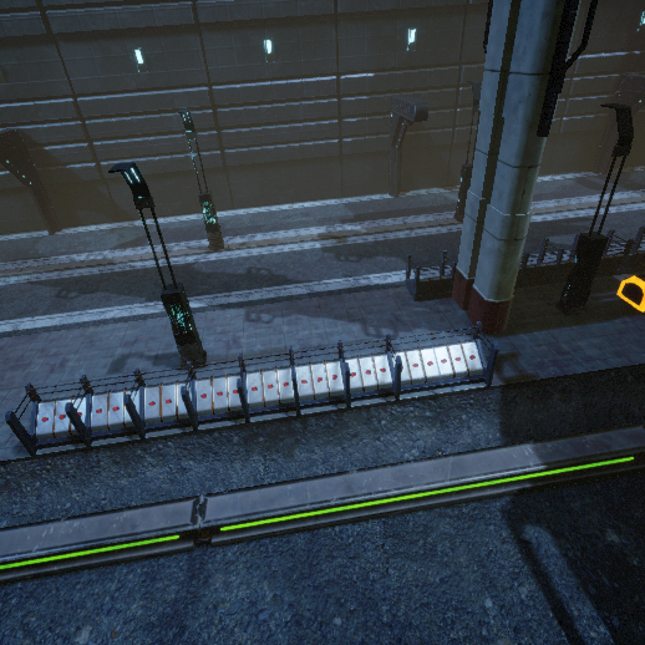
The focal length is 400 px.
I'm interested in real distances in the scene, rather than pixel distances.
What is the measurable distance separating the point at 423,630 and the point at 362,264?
11124 mm

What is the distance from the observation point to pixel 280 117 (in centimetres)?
1869

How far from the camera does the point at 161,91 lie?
17.4 metres

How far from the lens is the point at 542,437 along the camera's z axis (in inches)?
387

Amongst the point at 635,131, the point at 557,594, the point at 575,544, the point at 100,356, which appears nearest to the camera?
the point at 557,594

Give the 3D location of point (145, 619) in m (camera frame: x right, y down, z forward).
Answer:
(-3.19, 5.30, 7.53)

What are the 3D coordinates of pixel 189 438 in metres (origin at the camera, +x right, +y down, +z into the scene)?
(-3.10, 2.68, 9.49)

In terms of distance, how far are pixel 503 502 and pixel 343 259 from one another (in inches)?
391

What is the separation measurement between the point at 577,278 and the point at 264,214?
1432 cm

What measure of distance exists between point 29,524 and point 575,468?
11554mm

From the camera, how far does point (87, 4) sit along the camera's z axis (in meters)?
15.3

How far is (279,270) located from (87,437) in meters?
8.56

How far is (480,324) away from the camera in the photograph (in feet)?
32.6

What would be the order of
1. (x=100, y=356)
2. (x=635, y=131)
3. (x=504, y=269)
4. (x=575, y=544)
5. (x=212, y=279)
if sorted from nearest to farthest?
(x=575, y=544), (x=504, y=269), (x=100, y=356), (x=212, y=279), (x=635, y=131)

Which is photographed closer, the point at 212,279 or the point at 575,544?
the point at 575,544

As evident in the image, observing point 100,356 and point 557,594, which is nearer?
point 557,594

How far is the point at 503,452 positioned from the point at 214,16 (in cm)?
1931

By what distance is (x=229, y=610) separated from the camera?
7.56m

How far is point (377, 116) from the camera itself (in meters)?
19.3

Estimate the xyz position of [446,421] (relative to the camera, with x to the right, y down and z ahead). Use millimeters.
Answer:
(3022, 2378, 9933)

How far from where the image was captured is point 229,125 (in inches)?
731

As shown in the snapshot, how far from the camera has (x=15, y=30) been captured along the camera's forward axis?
50.6 ft

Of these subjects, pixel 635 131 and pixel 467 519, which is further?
pixel 635 131
